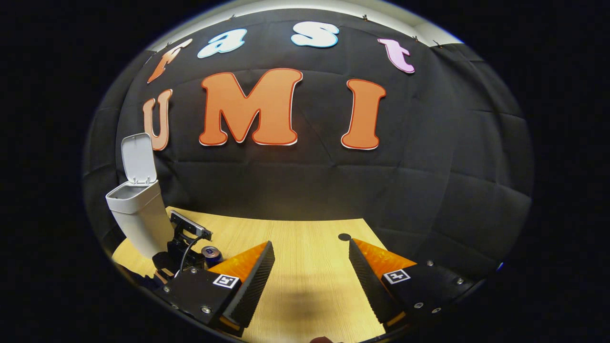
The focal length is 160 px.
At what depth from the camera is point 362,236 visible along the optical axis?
0.620 metres

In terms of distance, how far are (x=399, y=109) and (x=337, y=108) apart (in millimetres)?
306

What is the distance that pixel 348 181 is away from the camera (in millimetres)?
632

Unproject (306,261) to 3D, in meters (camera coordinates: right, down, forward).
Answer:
(0.002, 0.344, 0.464)

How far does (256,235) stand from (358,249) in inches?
22.42

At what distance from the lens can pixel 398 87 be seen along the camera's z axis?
484mm

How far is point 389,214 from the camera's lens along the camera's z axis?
73.2 centimetres

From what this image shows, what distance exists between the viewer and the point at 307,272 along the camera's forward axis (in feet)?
1.340

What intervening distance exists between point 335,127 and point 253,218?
0.591 m

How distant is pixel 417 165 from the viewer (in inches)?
24.33

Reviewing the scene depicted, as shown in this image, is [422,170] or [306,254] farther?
[422,170]

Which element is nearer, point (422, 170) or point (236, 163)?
point (236, 163)

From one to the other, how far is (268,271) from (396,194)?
760 millimetres

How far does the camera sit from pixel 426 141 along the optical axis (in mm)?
590

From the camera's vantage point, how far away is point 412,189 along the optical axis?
2.151 ft

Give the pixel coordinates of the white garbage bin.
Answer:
(138, 218)

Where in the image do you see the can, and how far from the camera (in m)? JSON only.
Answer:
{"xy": [210, 254], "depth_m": 0.327}

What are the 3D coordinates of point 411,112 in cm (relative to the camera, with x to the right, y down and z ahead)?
(49.6, -33.9, 53.3)
